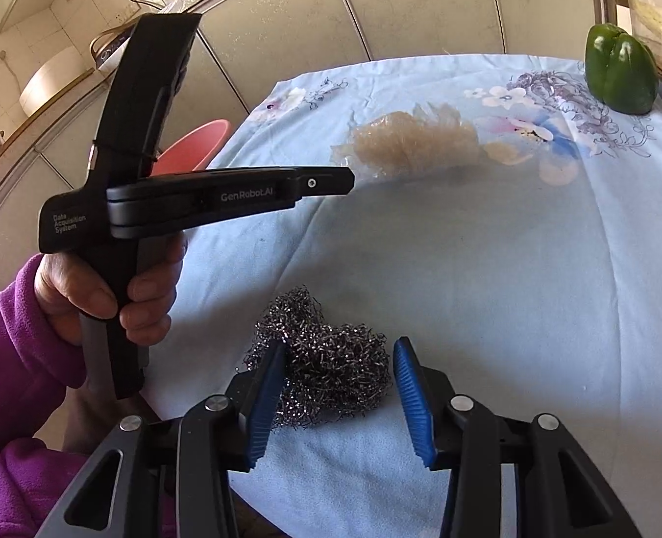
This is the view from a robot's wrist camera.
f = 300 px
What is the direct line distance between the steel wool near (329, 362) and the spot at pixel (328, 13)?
Between the steel wool near (329, 362) and the spot at pixel (328, 13), the distance is 0.820 m.

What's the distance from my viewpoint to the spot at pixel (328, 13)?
The distance between the camera and the spot at pixel (328, 13) comes out to 0.562 m.

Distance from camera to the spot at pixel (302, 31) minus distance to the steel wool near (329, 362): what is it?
The spot at pixel (302, 31) sits deeper in the scene than the steel wool near (329, 362), by 0.496 m.

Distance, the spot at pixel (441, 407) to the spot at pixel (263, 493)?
The real-world distance between the spot at pixel (441, 407) and the spot at pixel (263, 493) is approximately 0.106 m.

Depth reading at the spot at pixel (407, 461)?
From the lens, the spot at pixel (407, 461) is about 0.107 m away.

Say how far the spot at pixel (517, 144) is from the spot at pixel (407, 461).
Measured in 3D, the distance from the spot at pixel (517, 144) to the spot at pixel (407, 461) is 0.221 m.

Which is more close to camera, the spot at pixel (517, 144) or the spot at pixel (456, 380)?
Of the two, the spot at pixel (517, 144) and the spot at pixel (456, 380), the one nearest the camera is the spot at pixel (456, 380).

